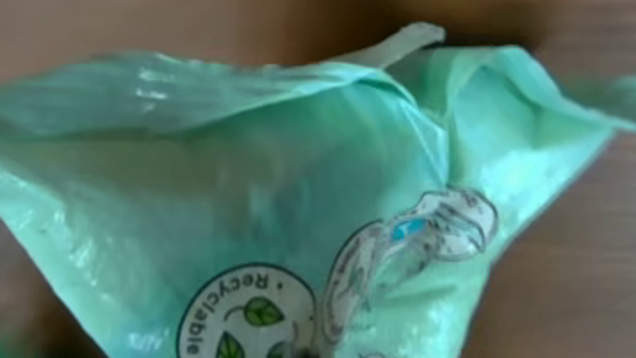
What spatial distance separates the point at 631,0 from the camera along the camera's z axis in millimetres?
78

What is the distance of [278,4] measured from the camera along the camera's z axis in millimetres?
83

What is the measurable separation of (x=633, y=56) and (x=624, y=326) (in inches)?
2.31

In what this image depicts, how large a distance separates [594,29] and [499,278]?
50 mm

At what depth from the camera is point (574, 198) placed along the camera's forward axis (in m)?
0.10

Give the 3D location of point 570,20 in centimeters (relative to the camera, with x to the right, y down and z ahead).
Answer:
(3.4, -2.1, 8.1)

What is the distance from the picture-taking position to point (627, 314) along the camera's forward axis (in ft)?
0.38

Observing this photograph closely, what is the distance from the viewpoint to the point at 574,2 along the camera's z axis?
0.08 metres

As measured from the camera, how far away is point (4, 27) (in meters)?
0.09

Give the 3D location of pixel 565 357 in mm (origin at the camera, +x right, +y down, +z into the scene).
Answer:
(50, 36, 125)

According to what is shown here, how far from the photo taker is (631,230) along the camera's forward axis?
10.3 cm

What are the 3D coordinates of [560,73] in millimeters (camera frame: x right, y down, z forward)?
(35, -15, 87)

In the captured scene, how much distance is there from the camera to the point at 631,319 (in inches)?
4.58

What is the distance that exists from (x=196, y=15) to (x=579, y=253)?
7.8cm

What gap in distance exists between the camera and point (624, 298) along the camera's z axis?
0.371 feet

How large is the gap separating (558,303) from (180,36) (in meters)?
0.09
